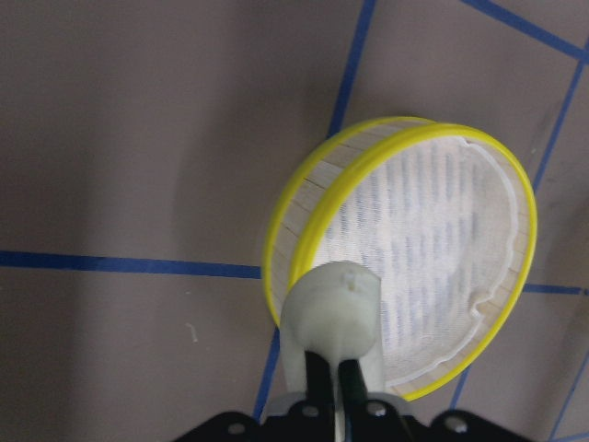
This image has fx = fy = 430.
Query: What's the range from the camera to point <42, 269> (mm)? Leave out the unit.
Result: 263
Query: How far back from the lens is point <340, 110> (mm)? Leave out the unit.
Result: 313
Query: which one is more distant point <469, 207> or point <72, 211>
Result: point <469, 207>
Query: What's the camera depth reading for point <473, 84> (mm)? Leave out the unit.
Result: 357
